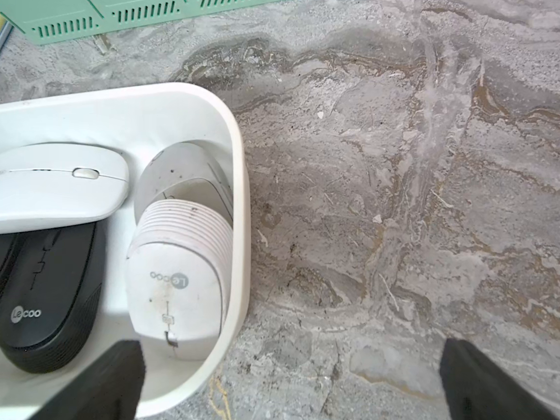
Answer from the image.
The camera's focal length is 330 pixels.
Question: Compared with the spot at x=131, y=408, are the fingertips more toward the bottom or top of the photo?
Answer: Top

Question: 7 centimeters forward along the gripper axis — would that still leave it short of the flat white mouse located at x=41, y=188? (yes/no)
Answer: Yes

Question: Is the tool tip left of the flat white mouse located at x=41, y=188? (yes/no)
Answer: No

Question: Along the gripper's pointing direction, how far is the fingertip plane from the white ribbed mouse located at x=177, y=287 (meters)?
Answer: 0.066 meters

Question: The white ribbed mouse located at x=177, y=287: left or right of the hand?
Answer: Left

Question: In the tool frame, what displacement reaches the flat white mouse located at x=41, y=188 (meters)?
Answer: 0.173 meters to the left / 0.023 meters down / 0.130 meters forward

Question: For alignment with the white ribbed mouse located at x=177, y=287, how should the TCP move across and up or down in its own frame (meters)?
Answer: 0.062 meters to the left / 0.041 meters down

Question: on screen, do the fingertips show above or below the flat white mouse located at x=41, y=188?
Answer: Below

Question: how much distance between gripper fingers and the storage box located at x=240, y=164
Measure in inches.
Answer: 4.2 inches

